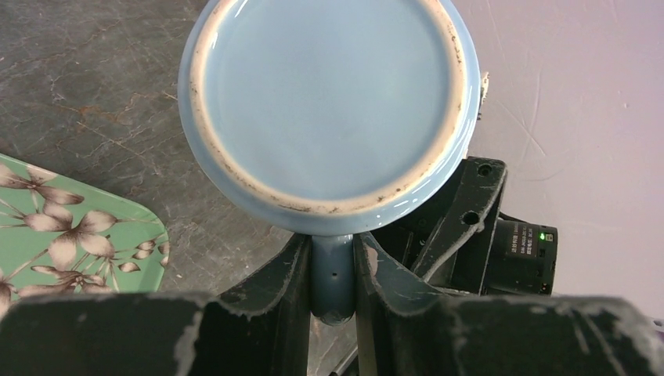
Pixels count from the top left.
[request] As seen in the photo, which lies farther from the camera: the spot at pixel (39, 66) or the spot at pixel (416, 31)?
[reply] the spot at pixel (39, 66)
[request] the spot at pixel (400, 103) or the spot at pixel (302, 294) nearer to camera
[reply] the spot at pixel (302, 294)
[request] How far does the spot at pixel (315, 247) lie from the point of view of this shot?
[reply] about 11.2cm
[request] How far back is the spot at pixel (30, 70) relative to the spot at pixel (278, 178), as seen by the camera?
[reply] about 18.3cm
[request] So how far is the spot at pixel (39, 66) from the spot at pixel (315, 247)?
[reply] about 33.2cm
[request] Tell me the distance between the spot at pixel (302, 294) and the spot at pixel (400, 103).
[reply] about 6.4cm
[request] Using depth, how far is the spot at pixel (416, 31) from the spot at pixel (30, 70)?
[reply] about 34.0cm
